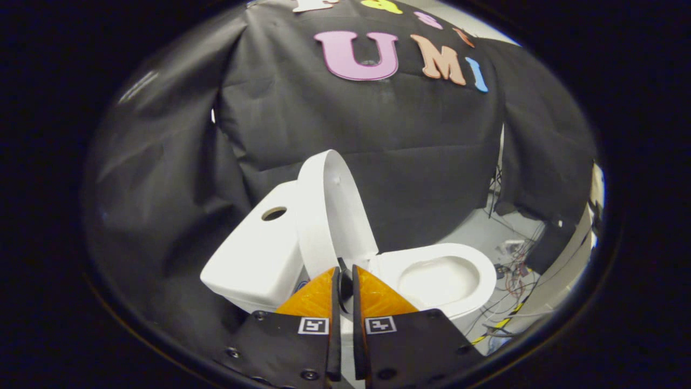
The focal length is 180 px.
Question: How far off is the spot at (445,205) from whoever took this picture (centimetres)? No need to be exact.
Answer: 88

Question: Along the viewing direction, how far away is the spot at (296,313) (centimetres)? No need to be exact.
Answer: 8

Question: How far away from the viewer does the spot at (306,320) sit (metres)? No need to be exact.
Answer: 0.06

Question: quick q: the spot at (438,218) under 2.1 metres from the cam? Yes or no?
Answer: Yes

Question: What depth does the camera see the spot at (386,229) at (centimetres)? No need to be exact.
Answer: 83

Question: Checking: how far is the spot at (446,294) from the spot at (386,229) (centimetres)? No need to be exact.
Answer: 46

